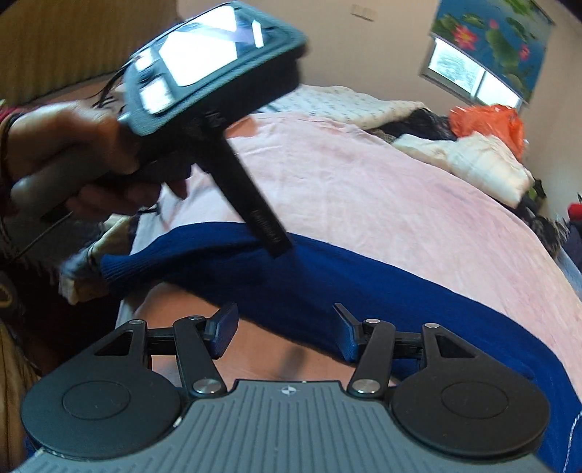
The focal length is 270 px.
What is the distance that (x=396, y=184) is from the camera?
0.46m

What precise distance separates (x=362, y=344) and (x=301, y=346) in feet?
0.35

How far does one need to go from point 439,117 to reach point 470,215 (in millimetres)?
666

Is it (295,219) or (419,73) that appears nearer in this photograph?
(295,219)

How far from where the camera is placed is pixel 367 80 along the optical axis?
170.8 centimetres

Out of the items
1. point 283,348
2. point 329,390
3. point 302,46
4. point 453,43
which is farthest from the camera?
point 453,43

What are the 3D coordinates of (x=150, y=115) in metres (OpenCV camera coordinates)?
(-0.064, -0.060, 0.104)

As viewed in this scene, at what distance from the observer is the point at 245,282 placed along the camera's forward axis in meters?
0.21

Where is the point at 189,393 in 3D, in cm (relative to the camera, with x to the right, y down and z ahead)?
(-2.3, 3.5, 5.3)

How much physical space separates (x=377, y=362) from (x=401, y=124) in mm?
1054

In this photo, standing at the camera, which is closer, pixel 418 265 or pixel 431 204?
pixel 418 265

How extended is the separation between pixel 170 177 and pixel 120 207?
0.04m

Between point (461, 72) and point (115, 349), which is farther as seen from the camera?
point (461, 72)

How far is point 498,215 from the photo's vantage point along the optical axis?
1.761 ft

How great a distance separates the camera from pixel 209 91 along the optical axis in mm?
103

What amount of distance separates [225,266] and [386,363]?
17.3 cm

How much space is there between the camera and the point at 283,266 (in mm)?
234

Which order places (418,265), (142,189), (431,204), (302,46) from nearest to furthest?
(302,46) → (142,189) → (418,265) → (431,204)

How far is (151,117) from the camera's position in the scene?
0.10 m

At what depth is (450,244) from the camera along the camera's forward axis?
35.9cm

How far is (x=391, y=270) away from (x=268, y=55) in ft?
0.76

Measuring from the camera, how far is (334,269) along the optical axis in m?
0.25

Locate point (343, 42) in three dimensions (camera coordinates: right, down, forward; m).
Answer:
(0.401, -1.468, 1.548)
